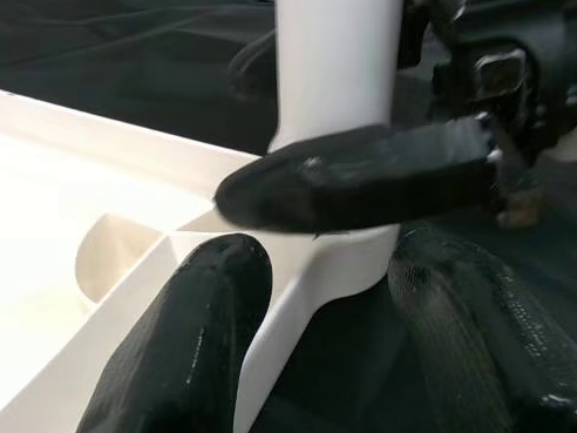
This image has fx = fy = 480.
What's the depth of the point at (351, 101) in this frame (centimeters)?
13.3
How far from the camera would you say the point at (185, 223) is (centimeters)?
17.6
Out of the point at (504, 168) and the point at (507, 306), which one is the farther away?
point at (504, 168)
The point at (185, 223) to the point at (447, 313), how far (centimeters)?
12.2
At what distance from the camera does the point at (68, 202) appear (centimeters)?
20.1
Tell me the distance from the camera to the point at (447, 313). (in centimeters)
7.2
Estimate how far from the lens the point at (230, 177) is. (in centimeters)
12.8
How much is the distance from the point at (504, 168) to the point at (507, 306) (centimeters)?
4.9
